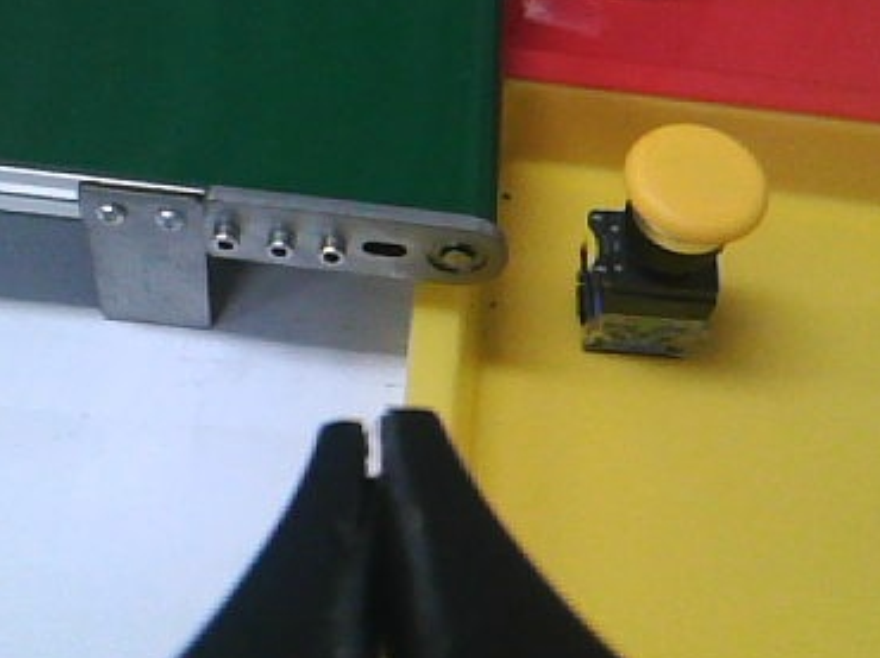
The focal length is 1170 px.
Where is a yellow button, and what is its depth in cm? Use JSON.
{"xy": [695, 181], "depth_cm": 30.9}
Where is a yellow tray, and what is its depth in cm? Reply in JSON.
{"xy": [847, 523], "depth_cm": 33.5}
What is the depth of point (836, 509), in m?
0.338
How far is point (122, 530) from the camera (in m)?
0.322
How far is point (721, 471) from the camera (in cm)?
34.2
